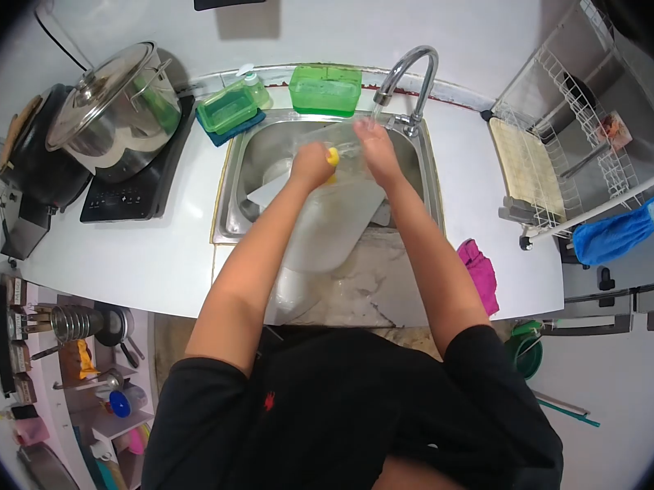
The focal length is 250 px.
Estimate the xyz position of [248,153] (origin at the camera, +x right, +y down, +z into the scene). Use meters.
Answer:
(-0.182, -0.216, 0.539)

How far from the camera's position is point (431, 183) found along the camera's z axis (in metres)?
0.508

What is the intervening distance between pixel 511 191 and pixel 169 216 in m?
0.827

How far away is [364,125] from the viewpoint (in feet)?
1.209

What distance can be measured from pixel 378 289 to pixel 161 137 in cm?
57.0

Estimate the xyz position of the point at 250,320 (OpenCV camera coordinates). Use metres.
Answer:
(-0.086, 0.084, 0.262)

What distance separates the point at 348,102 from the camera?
1.706ft

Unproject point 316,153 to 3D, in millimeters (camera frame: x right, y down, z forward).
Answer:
(-18, -159, 414)

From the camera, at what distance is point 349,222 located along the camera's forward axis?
1.598 feet

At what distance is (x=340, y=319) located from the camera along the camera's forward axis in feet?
1.414

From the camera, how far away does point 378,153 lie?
1.107 feet

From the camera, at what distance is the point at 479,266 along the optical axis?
16.85 inches

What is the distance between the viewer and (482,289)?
1.375 feet

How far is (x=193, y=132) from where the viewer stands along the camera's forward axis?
1.730ft
